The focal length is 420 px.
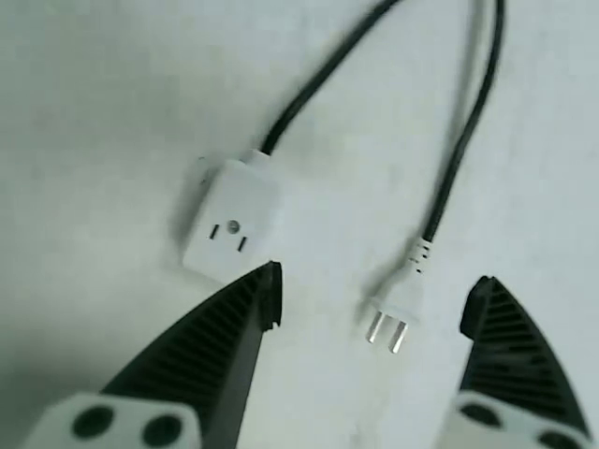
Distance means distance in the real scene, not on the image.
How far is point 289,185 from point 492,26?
4.34 inches

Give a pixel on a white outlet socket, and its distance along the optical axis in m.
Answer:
(229, 219), 0.166 m

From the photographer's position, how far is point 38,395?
19.4 centimetres

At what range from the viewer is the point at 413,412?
8.32 inches

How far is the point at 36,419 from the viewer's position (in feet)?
0.64

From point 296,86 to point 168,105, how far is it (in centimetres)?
5.4

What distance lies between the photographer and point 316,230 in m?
0.19

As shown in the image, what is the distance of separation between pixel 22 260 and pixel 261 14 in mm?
146

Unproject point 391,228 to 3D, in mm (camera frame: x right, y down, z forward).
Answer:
(38, 2, 193)

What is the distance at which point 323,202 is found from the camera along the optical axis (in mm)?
188

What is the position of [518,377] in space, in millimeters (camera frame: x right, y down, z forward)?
(41, 30, 84)

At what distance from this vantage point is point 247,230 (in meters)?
0.17

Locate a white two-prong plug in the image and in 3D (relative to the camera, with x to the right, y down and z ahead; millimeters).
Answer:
[399,300], at (40, 34, 188)

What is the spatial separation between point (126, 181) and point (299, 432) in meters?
0.14

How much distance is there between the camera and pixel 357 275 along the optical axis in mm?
196

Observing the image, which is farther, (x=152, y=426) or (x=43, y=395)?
(x=43, y=395)

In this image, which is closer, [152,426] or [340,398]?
[152,426]

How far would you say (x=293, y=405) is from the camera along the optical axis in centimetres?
20.6
